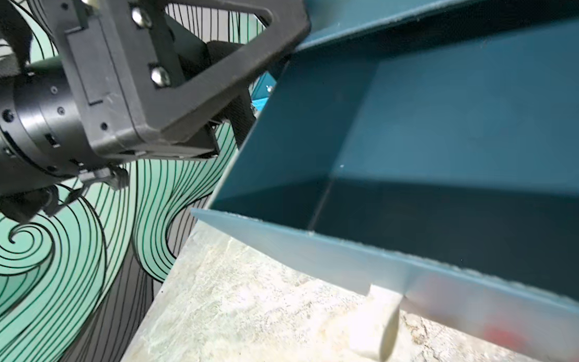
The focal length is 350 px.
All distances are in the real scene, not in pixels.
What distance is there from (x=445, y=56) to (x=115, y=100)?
16.0 cm

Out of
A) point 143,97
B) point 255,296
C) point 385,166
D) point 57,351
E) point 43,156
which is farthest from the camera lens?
point 57,351

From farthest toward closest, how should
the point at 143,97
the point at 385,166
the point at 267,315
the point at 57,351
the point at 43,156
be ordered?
the point at 57,351
the point at 267,315
the point at 43,156
the point at 385,166
the point at 143,97

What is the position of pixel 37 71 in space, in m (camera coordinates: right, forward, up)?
(-0.116, 0.201, 0.046)

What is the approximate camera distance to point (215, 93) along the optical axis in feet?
0.545

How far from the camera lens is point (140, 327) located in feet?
2.022

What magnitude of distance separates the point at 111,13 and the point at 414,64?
146 mm

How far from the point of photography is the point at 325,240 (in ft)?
0.364

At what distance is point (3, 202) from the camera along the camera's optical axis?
237mm

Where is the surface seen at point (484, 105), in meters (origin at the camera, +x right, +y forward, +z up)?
(0.094, 0.160, 0.034)

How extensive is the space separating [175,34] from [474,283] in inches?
6.70

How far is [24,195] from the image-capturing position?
0.239 metres

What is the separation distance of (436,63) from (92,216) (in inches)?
24.10

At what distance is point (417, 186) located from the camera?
0.550ft

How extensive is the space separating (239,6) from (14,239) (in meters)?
0.581

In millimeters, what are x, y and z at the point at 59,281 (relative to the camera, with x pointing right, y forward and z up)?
(-352, 617, -151)

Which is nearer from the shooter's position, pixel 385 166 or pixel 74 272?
pixel 385 166

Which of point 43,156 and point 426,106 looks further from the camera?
point 43,156

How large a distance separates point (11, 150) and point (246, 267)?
325mm

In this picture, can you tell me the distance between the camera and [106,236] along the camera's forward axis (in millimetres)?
656

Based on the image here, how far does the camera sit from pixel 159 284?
0.701 m

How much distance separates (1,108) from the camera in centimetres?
20.4

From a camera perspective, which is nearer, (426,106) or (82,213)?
(426,106)
